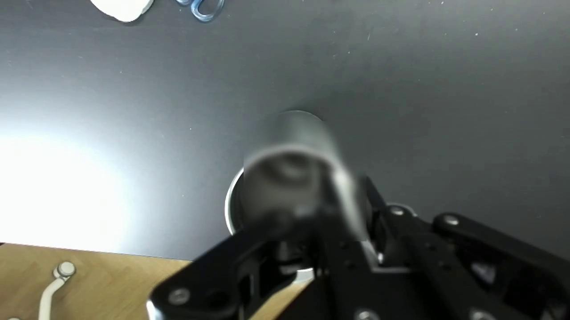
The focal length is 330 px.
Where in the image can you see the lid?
[124, 8]

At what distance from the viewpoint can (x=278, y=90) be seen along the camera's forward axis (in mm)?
416

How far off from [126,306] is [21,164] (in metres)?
1.133

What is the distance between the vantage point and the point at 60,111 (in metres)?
0.433

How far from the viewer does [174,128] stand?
43.2 cm

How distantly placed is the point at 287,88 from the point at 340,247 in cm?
33.9

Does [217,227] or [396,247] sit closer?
[396,247]

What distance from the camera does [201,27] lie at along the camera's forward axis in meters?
0.401

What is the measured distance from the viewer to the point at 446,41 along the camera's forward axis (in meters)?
0.395

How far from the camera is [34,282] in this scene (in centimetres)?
135.6

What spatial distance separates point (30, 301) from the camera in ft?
4.516

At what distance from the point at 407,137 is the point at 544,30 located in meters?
0.198

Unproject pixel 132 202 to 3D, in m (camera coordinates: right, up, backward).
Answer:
(-0.218, -0.058, -0.459)

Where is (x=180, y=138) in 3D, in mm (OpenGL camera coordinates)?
(-142, 31, -435)

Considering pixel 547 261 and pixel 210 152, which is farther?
pixel 210 152

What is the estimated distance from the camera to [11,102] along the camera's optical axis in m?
0.432

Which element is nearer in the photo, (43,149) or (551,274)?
(551,274)

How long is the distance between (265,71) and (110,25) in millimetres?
199
